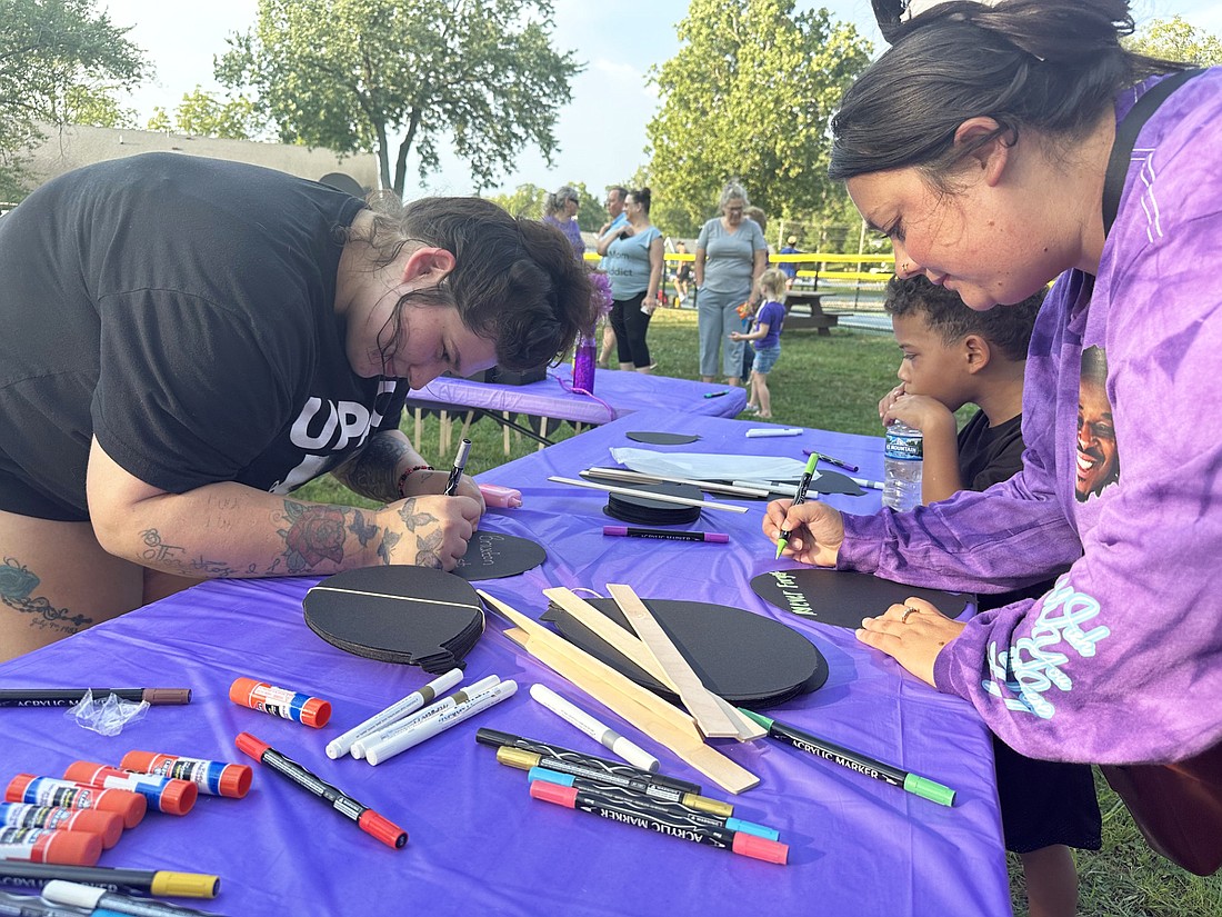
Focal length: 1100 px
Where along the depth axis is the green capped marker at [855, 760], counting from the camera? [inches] Approximately 26.3 in.
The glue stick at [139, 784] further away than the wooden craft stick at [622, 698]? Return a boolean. False
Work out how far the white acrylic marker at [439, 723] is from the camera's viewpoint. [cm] Depth: 67.7 cm.
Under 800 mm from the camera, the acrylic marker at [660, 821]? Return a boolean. True
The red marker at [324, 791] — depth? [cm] 60.1 cm.
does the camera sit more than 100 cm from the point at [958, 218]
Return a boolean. False
